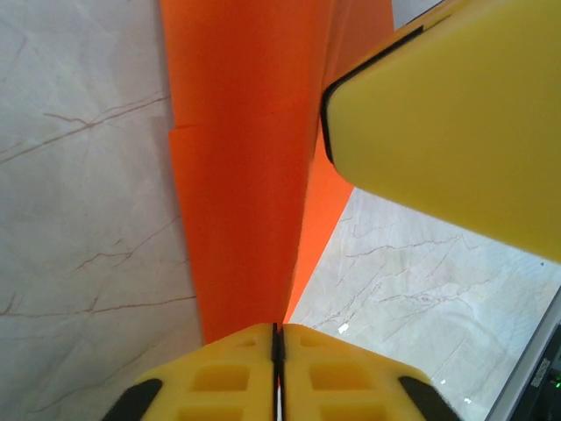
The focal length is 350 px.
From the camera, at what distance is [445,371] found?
0.663 feet

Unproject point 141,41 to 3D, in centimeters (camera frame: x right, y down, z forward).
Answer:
(-3.0, -3.8, 7.6)

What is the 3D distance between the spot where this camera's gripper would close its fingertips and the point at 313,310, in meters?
0.03

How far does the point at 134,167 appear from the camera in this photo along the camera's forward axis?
7.8 cm

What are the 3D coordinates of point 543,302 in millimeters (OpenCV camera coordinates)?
(271, 92, 344)

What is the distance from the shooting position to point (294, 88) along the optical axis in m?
0.10

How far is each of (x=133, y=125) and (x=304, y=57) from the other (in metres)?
0.05

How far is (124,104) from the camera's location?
0.07 m

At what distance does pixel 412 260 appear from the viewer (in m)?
0.16

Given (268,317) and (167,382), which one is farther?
(268,317)

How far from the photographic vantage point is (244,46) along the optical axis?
0.09 m

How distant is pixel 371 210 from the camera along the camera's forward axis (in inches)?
5.43

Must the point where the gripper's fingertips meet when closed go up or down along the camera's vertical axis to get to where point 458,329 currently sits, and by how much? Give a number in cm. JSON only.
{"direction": "down", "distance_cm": 3.7}

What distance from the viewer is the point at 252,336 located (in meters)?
0.08

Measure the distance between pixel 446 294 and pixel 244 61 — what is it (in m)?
0.17

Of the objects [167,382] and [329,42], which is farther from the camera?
[329,42]

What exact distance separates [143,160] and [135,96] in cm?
1.4

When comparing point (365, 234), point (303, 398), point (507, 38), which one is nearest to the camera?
point (507, 38)

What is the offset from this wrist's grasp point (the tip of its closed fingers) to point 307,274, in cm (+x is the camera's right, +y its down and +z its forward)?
(1.0, -1.4, 2.4)

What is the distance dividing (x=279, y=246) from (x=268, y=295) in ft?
0.05

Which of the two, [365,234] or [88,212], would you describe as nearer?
[88,212]

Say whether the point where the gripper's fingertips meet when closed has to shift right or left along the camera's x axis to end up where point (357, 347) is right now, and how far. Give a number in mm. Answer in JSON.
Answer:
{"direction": "right", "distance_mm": 17}

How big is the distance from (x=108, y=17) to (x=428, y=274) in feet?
0.56

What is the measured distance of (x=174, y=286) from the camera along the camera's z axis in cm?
8.7

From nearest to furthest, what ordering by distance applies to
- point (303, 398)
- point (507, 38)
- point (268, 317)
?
1. point (507, 38)
2. point (303, 398)
3. point (268, 317)

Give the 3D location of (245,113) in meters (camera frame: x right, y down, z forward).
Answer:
(-0.008, -0.027, 0.094)

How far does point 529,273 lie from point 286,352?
318 mm
